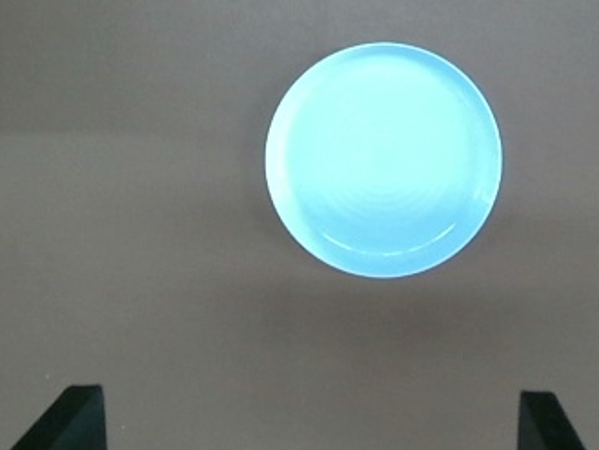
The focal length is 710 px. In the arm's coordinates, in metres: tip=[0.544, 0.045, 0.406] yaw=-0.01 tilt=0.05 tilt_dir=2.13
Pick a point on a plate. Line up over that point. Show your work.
Plate: at (383, 157)
Going straight down, the gripper lands at: (359, 187)
Gap right in the image ~ 0.019 m
Gap up in the image ~ 0.024 m
Image right, in the arm's axes = (cos(yaw), sin(yaw)) = (cos(-0.01), sin(-0.01)) = (1.000, -0.010)
Image up, in the arm's axes = (-sin(yaw), cos(yaw)) = (0.010, 1.000)
Move = gap right * image right + gap up * image up = 0.019 * (1.000, -0.010) + 0.024 * (0.010, 1.000) = (0.019, 0.024) m
New position = tip + move = (0.544, 0.045) + (0.019, 0.024) = (0.563, 0.069) m
Distance to move = sqrt(0.019**2 + 0.024**2) = 0.031 m
Lined up already (within 0.02 m)? 0.031 >= 0.02, so no
